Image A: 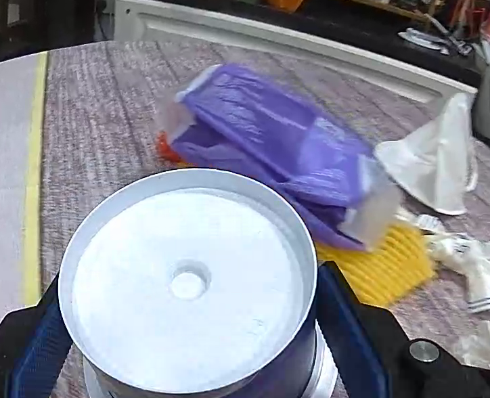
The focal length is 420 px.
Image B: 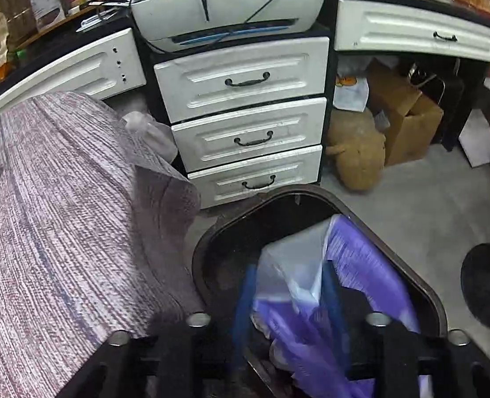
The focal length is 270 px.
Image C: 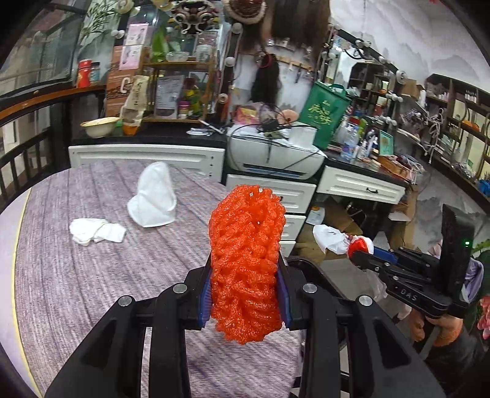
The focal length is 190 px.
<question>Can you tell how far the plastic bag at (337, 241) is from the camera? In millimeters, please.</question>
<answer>211 mm.</answer>
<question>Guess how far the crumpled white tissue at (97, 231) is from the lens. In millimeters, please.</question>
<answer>242 mm.</answer>
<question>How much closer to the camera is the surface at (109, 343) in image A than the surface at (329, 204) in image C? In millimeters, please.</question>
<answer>1219 mm.</answer>
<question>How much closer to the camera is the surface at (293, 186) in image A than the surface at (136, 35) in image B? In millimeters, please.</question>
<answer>242 mm.</answer>
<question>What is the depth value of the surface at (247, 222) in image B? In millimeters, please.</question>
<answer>364 mm.</answer>
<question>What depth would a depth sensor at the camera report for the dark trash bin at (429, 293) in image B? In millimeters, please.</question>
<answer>246 mm.</answer>
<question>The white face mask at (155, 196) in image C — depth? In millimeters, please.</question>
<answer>305 mm.</answer>
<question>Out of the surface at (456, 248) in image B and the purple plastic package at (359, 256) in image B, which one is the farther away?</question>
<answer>The surface at (456, 248) in image B.</answer>
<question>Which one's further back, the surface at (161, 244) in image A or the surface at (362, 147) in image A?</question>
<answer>The surface at (362, 147) in image A.</answer>
